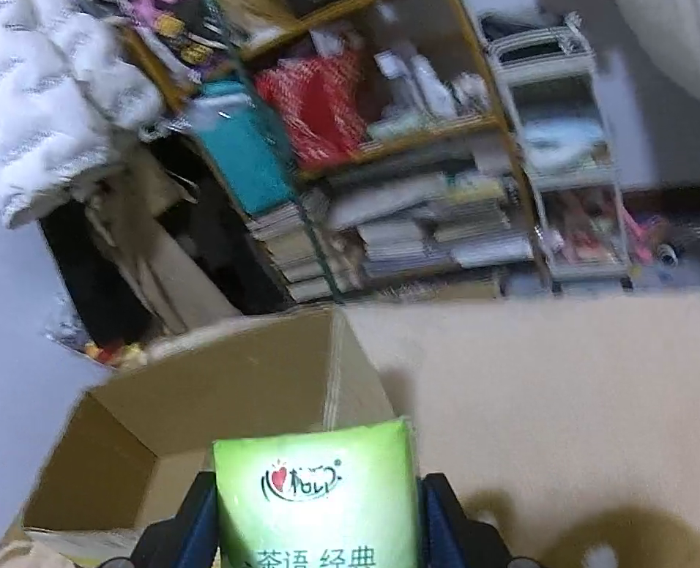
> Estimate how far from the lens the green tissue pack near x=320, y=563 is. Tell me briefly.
0.087m or so.
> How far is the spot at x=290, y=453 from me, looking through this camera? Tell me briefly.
The depth is 0.100m.
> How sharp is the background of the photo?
Blurry, with motion blur
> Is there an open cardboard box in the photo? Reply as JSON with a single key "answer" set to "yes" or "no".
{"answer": "yes"}
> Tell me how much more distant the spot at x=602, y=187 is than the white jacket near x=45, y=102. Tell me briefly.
by 0.277m
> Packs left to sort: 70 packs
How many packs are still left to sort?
There are 70 packs left to sort.
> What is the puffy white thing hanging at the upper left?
It is a white padded jacket.
